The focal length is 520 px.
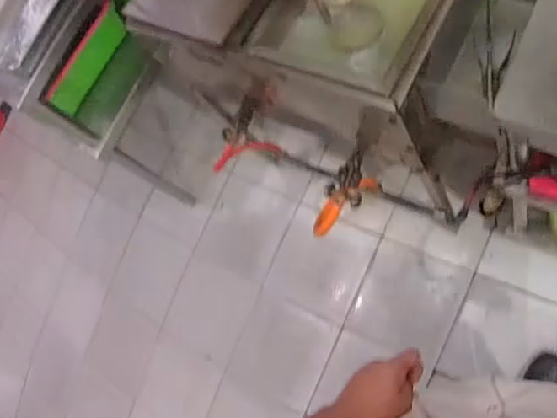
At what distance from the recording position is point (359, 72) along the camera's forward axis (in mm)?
845

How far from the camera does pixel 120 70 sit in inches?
57.64

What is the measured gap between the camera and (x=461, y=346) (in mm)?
1336

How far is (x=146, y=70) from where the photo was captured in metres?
1.387

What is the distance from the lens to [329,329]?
1524 mm

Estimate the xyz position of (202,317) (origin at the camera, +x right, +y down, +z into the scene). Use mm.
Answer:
(-259, 347, 1658)

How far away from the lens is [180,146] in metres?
1.859

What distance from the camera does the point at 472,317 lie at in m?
1.344

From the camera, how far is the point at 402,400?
1.801 ft

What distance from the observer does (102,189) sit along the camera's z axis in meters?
1.948
